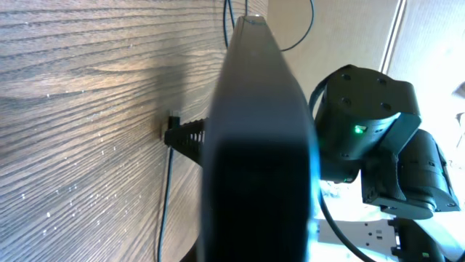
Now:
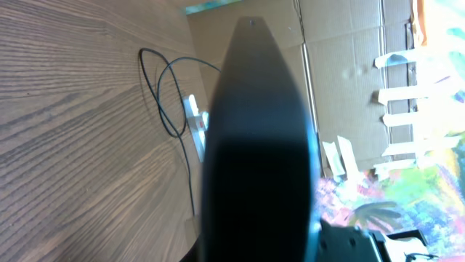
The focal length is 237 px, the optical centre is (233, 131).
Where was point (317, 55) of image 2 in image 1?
[415, 16]
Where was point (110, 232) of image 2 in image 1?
[145, 113]
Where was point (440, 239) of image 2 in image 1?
out of view
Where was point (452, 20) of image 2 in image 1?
out of view
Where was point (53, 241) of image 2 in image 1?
[79, 83]
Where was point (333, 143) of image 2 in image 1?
hidden
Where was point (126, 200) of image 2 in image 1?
[168, 87]
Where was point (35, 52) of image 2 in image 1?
out of view
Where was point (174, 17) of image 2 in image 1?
out of view
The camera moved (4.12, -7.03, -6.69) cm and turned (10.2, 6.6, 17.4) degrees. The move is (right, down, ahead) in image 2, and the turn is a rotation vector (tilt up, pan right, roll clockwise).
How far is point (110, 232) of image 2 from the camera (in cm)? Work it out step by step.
In image 1: (145, 113)
Lens distortion: small
Corrected for the turn = (145, 113) rotated by (-10.2, -6.6, -17.4) degrees = (116, 188)
Shift in y = 188 - 232 = -44 px
Pixels from centre = 188 - 131 = 57 px
Depth = (focal length · move down - pixels from centre · move ahead) / shift = (237 · (-7.03) - 57 · (-6.69)) / (-44) = (-1666.11 - (-381.33)) / (-44) = -1284.78 / (-44) = 29.2 cm
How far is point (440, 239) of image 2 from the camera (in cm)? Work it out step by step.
In image 1: out of view, so can't triangulate
Estimated depth ≈ 113.9 cm
